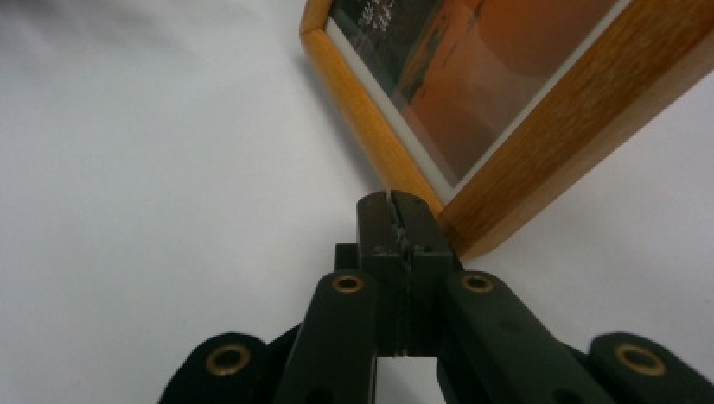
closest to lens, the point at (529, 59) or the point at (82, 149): The point at (529, 59).
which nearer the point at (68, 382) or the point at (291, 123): The point at (68, 382).
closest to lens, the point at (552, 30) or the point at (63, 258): The point at (552, 30).
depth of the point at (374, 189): 14 centimeters.
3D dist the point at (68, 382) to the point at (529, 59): 15 centimeters.
